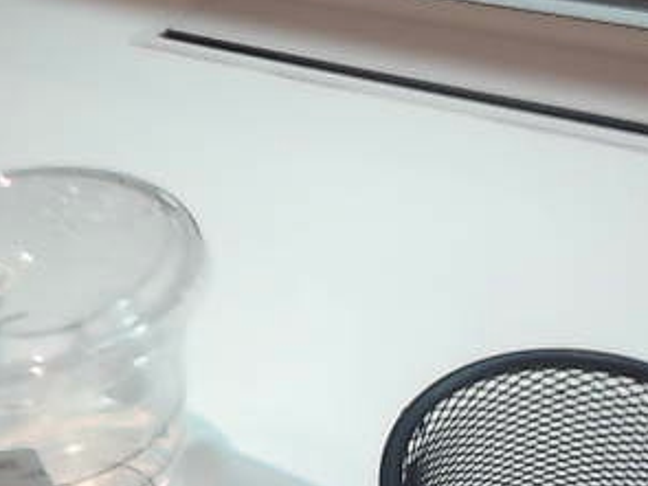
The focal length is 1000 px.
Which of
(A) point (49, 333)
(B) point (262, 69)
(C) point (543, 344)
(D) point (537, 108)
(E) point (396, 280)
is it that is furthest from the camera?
(B) point (262, 69)

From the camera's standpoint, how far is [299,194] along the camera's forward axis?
0.51m

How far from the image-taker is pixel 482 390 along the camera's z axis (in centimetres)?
25.6

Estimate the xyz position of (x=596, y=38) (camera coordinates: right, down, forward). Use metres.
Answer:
(0.171, -0.128, 0.651)

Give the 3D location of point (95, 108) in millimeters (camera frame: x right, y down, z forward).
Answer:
(-134, -79, 591)

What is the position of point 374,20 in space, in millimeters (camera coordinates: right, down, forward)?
(34, -148, 689)

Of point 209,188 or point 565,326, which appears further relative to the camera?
point 209,188

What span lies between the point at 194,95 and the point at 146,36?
0.332 ft

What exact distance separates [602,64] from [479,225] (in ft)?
0.64

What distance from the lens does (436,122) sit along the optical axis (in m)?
0.57

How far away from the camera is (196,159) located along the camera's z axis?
539mm

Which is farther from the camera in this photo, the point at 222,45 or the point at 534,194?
the point at 222,45

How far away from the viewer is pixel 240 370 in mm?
396

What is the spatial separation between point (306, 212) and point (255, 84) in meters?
0.15

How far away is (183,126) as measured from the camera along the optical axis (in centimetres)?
57.0

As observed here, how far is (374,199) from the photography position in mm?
502

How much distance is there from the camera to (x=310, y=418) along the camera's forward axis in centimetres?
37.3

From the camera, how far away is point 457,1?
2.331 ft

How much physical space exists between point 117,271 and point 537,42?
464 millimetres

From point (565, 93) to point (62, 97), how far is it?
11.66 inches

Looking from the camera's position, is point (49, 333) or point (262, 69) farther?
point (262, 69)

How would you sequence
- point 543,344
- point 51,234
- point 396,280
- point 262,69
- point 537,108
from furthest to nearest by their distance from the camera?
point 262,69 > point 537,108 > point 396,280 > point 543,344 > point 51,234
